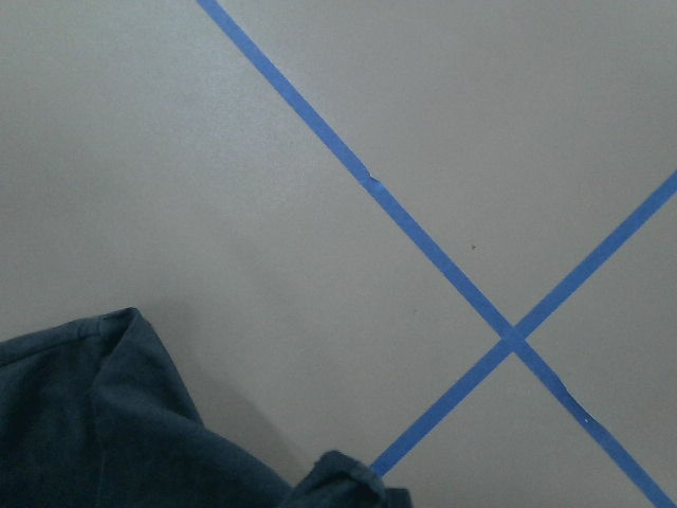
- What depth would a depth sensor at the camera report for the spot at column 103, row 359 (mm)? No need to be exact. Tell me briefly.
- 285 mm from the camera.
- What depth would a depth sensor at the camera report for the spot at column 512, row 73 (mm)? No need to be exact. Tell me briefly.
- 326 mm from the camera.
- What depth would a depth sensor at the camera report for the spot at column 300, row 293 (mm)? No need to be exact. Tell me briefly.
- 302 mm from the camera.
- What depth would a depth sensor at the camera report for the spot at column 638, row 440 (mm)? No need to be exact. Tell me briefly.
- 293 mm from the camera.
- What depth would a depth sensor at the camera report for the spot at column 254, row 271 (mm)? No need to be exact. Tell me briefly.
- 304 mm from the camera.
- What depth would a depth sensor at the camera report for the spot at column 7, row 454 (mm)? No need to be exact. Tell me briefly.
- 282 mm from the camera.
